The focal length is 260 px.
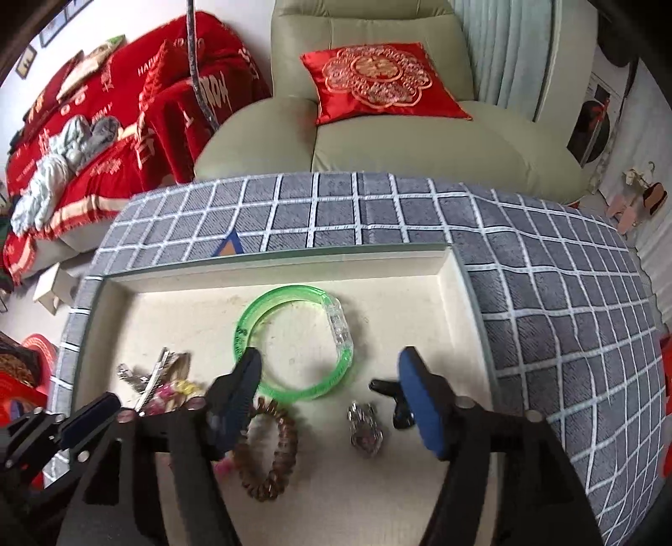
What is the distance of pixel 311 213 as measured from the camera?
0.748 ft

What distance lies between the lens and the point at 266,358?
158 mm

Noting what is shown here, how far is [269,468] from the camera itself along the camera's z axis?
0.392 feet

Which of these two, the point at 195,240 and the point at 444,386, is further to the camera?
the point at 195,240

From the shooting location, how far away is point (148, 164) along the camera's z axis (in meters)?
0.536

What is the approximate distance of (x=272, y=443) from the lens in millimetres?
129

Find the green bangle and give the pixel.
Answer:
(243, 331)

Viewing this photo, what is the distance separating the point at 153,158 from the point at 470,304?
799 mm

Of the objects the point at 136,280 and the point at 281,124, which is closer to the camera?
the point at 136,280

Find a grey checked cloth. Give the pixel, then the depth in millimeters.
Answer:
(546,315), 154 millimeters

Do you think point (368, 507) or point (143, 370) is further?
point (143, 370)

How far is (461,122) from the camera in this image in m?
0.493

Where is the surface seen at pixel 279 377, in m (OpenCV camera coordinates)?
(-0.031, 0.056, 0.151)

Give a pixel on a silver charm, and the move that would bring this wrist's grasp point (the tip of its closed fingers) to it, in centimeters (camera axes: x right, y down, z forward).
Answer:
[365,428], offset (1.9, 4.2, -0.2)

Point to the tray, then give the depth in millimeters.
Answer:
[273,269], 171 millimeters

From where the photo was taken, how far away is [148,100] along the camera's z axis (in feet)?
1.443

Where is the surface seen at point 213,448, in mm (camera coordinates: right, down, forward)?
(-34, 48, 60)

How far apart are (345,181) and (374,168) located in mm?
215

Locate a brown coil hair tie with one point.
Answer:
[285,445]

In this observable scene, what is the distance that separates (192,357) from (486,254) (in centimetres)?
24.5

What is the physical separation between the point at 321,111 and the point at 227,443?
28.23 inches

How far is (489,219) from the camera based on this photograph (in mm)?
207

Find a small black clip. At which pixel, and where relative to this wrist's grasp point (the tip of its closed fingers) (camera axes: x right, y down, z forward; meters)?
(387, 386), offset (0.030, 0.018, 0.002)
